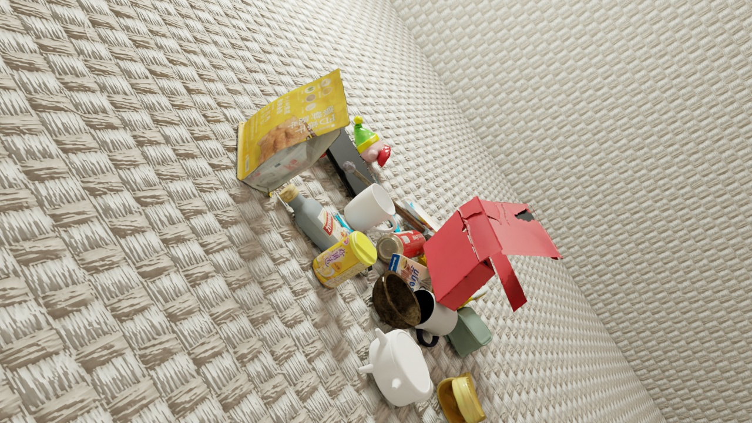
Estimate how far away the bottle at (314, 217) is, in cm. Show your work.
Edge pixels: (282, 188), (336, 242)
Actual size ~ 14.4 cm
Size in the image = sqrt((336 - 282)**2 + (242 - 188)**2) = 76 px
Focal length ~ 540 px
Distance = focal length * actual size / size in the image = 540 * 14.4 / 76 = 102.3 cm
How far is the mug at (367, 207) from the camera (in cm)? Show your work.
Edge pixels: (343, 211), (395, 211)
Actual size ~ 11.6 cm
Size in the image = 395 - 343 = 52 px
Distance = focal length * actual size / size in the image = 540 * 11.6 / 52 = 120.5 cm
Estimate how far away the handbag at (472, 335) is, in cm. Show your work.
Edge pixels: (458, 309), (482, 346)
Actual size ~ 10.7 cm
Size in the image = sqrt((482 - 458)**2 + (346 - 309)**2) = 44 px
Distance = focal length * actual size / size in the image = 540 * 10.7 / 44 = 131.3 cm
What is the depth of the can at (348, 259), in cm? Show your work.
Edge pixels: (317, 278), (371, 241)
Actual size ~ 11.8 cm
Size in the image = sqrt((371 - 317)**2 + (278 - 241)**2) = 65 px
Distance = focal length * actual size / size in the image = 540 * 11.8 / 65 = 98.0 cm
